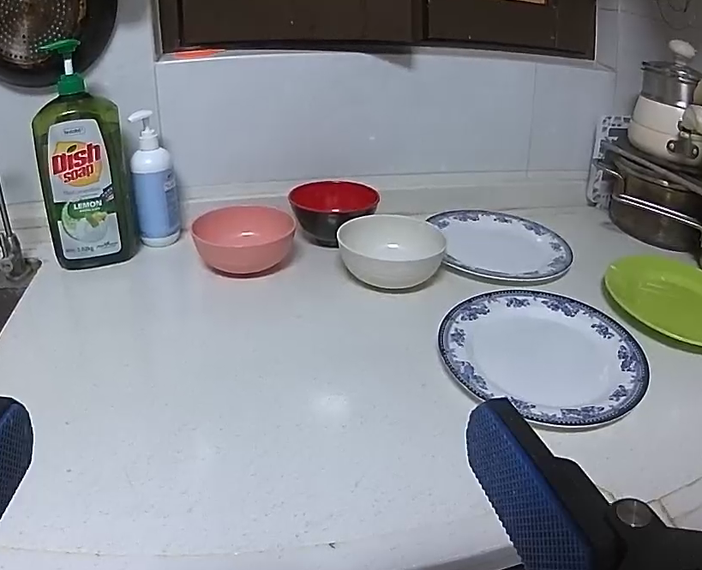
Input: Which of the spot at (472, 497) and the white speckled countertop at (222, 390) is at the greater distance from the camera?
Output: The farther one is the white speckled countertop at (222, 390).
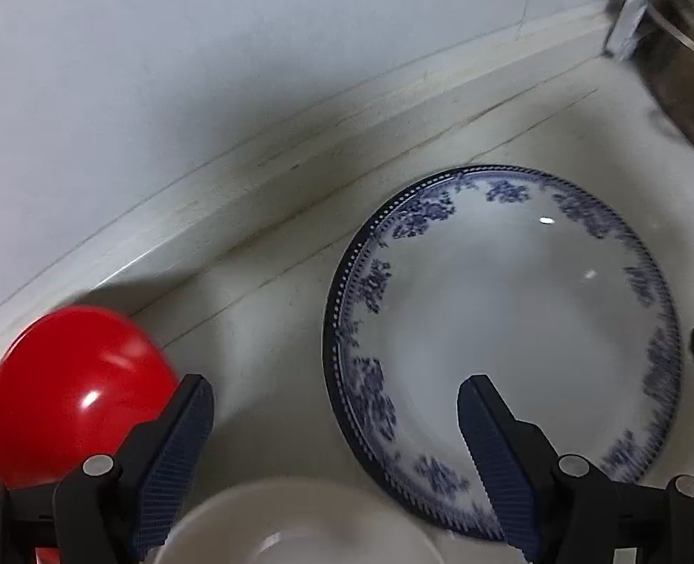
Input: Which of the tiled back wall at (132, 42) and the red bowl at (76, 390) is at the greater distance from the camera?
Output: The farther one is the red bowl.
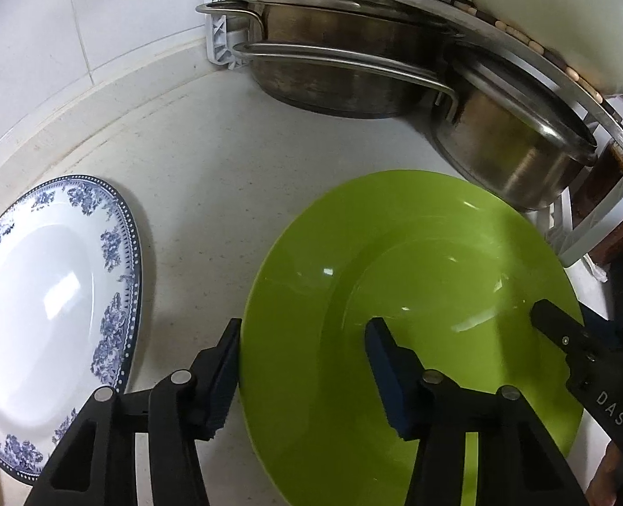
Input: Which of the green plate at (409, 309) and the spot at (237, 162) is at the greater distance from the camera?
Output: The farther one is the spot at (237, 162).
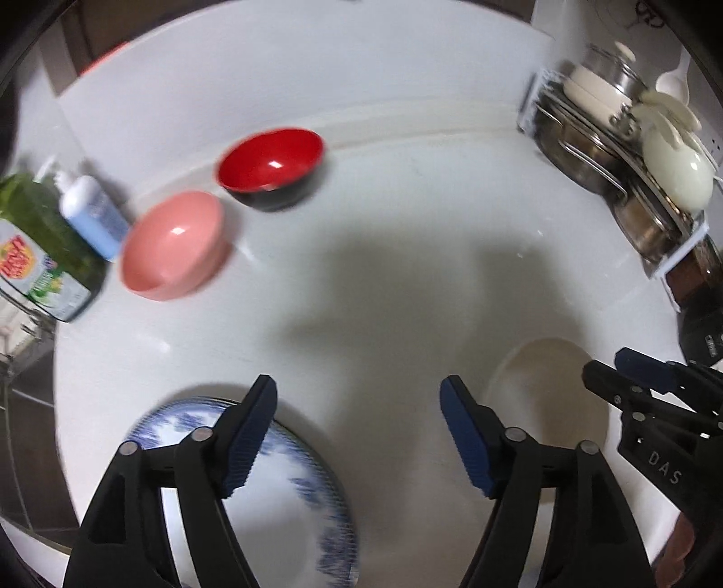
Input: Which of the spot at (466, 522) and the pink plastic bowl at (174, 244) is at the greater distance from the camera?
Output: The farther one is the pink plastic bowl at (174, 244).
